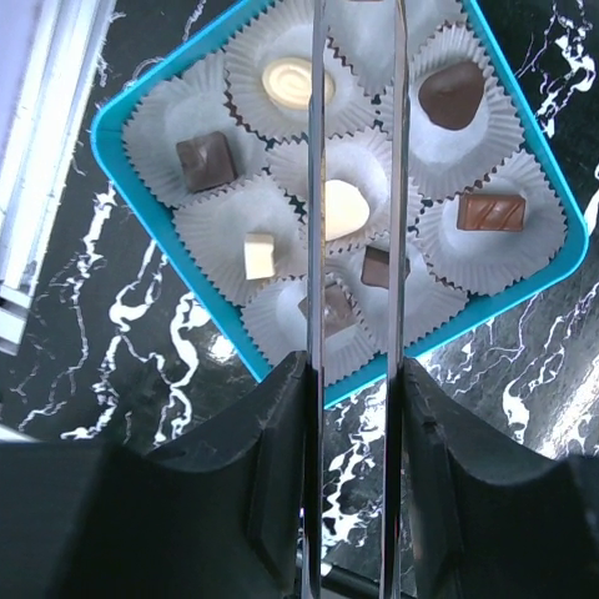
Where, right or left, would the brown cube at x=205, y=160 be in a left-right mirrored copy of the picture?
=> right
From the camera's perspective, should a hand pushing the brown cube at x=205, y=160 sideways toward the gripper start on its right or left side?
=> left
